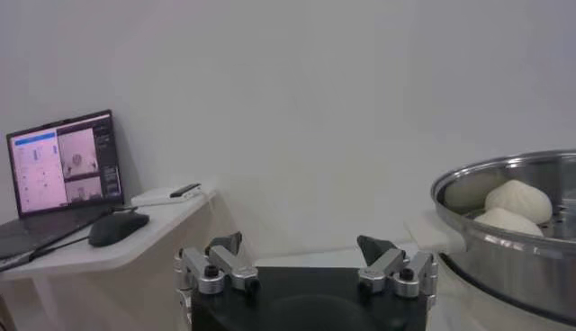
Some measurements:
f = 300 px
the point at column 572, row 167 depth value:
16 inches
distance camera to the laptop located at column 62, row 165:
33 inches
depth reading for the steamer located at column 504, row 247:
10 inches
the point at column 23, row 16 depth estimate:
33 inches
